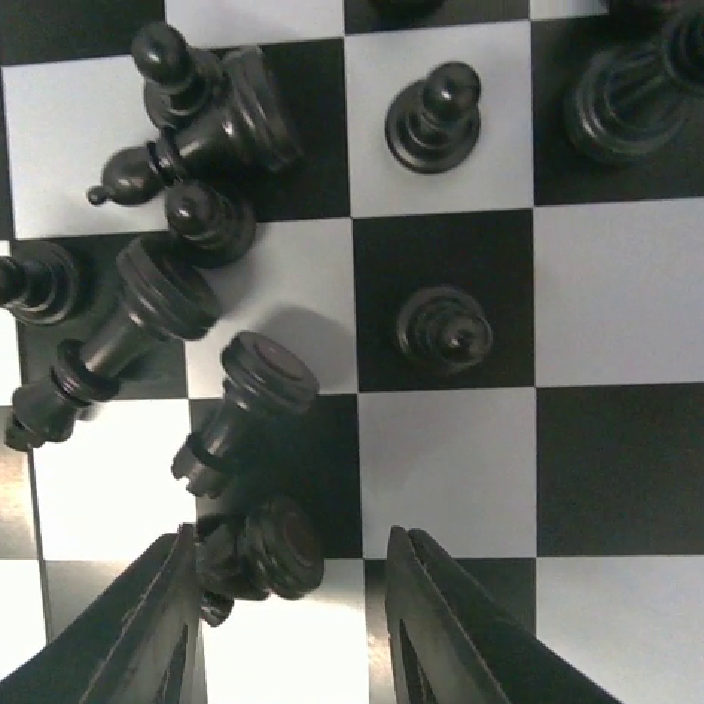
* **the pawn at <435, 115> forward distance from tips along the gripper's pointing direction:** 1.8 cm
* **the pawn at <435, 115> side relative to gripper (left/right):** Right
